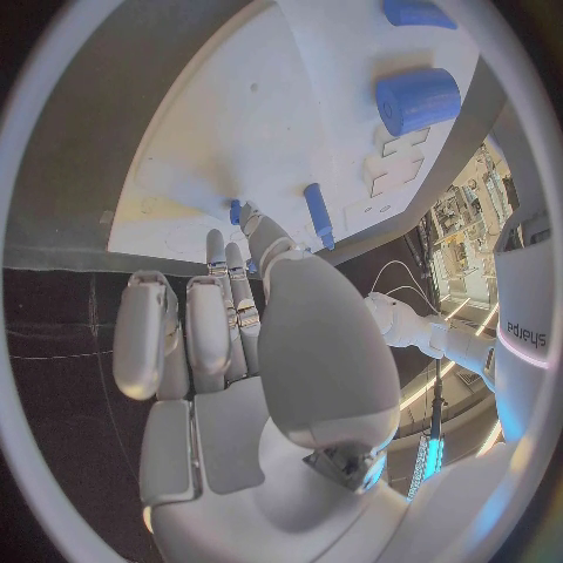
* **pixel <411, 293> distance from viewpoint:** 24.5 inches
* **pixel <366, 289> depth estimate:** 27.8 inches
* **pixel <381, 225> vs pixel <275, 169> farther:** pixel <381, 225>
